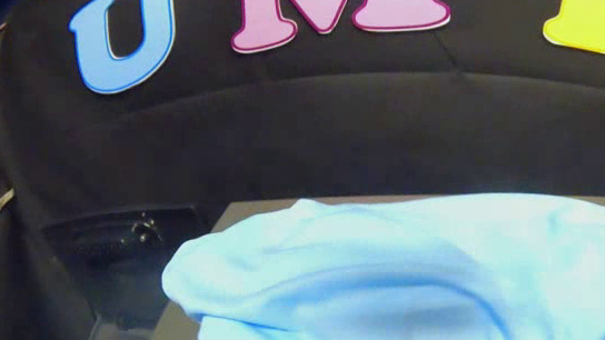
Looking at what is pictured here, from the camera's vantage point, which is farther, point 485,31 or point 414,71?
point 414,71

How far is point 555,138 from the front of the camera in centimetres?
52.0

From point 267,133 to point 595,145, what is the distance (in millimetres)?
595

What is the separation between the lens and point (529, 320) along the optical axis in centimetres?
12.6

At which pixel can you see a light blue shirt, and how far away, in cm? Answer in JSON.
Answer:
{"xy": [439, 312], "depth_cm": 14.6}

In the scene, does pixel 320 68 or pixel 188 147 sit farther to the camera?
pixel 188 147

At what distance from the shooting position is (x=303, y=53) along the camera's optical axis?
59.3 centimetres

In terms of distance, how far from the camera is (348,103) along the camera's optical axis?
613 mm

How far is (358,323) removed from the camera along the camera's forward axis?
0.156 m

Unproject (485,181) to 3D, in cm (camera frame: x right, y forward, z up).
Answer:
(32.7, 60.4, -1.6)

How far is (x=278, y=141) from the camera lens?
0.683 meters

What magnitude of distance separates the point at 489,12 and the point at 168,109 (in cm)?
59.5

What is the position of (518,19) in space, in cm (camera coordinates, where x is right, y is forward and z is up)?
(28.7, 45.2, 29.2)

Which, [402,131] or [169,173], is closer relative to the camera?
[402,131]

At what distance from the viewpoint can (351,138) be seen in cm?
64.2

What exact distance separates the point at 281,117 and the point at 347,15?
230 millimetres

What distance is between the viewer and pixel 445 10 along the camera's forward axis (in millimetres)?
487

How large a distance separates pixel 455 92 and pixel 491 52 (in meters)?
0.097
